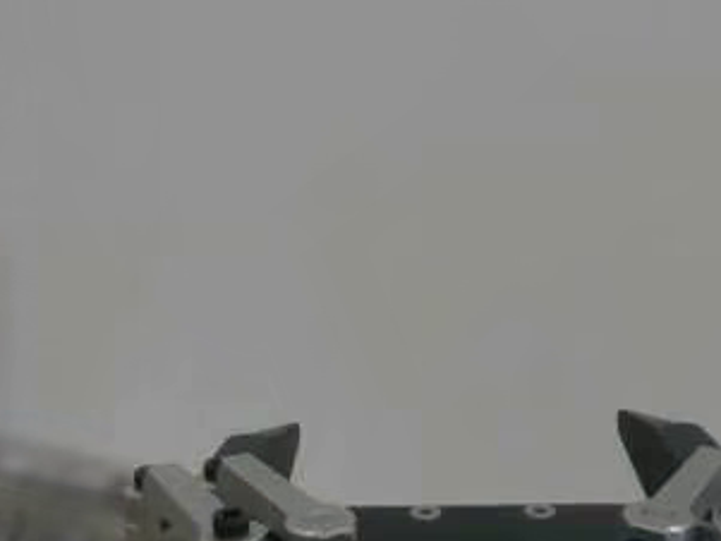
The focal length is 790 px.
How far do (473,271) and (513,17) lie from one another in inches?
8.39

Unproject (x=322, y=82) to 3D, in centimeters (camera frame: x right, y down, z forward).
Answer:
(-3.4, -17.6, 74.2)

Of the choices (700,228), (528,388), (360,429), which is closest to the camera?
(700,228)

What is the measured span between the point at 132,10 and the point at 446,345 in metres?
0.53

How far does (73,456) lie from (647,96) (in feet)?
2.15

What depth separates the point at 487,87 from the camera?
2.128ft

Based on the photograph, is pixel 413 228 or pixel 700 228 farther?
pixel 413 228

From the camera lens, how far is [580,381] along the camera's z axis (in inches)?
22.85

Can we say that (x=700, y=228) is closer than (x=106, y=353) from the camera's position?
Yes

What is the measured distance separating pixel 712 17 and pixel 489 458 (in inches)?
14.55

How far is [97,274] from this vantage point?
85.9 centimetres

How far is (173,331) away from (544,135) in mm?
409

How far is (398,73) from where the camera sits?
700 mm

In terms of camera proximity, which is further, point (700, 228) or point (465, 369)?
point (465, 369)

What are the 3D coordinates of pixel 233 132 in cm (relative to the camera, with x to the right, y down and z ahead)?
(-12.3, -13.6, 78.9)

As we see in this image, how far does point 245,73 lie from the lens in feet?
2.60

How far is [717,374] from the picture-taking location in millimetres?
521

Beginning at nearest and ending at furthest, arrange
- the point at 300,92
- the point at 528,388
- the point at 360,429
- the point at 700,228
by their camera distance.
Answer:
the point at 700,228 < the point at 528,388 < the point at 360,429 < the point at 300,92

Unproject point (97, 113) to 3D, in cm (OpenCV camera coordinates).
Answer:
(-28.9, -17.4, 89.5)

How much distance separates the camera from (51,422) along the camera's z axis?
0.86 m

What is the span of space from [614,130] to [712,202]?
9.3 cm

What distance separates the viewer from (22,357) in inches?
35.42

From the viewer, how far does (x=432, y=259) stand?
2.165ft
